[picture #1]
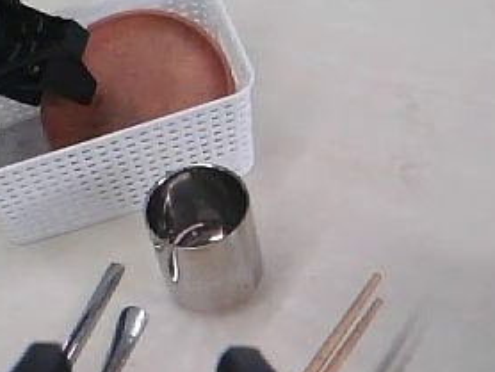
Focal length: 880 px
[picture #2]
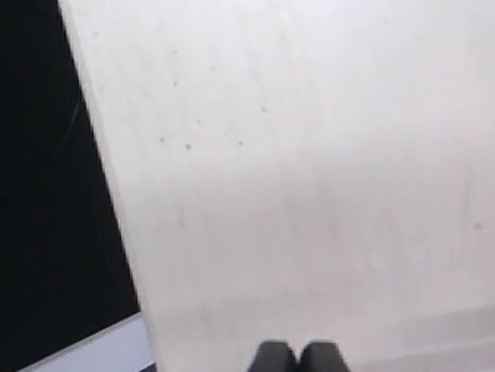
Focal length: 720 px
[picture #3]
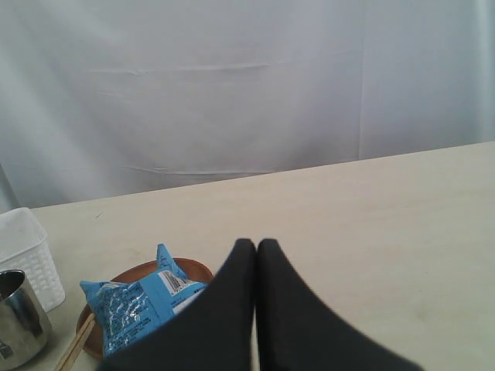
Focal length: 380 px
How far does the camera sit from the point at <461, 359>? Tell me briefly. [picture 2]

About 15.8 centimetres.

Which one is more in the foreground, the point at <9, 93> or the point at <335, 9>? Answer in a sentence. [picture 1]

It's the point at <9, 93>.

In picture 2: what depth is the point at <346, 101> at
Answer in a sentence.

That's 15.2 centimetres.

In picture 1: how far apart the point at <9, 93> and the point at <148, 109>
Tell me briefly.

About 10.5 centimetres, straight-line.

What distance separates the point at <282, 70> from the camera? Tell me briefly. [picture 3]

Depth: 85.0 centimetres.

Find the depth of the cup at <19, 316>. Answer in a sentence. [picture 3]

That's 36.9 centimetres.

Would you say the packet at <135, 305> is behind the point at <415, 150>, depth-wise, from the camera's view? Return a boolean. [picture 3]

False

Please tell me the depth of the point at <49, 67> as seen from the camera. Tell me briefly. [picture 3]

84.8 centimetres, roughly.

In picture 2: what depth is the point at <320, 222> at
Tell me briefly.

About 15.5 centimetres from the camera.

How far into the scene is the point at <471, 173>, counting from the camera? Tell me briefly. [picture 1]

Estimated at 62.4 centimetres.

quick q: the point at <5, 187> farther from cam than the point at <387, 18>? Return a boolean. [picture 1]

False

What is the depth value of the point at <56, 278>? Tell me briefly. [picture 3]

Estimated at 46.5 centimetres.

